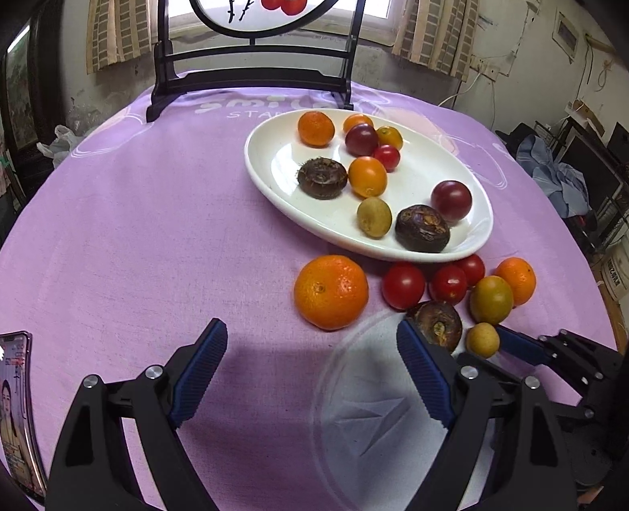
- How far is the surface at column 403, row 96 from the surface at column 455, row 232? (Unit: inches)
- About 17.5 inches.
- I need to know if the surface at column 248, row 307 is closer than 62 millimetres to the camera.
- No
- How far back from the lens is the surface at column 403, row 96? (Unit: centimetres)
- It's about 46.5 centimetres away.
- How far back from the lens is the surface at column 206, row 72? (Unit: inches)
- The surface at column 206, row 72 sits about 12.9 inches away.
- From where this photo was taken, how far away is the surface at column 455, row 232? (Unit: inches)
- That's 8.0 inches.
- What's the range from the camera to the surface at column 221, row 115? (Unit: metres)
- Depth: 0.300 metres.
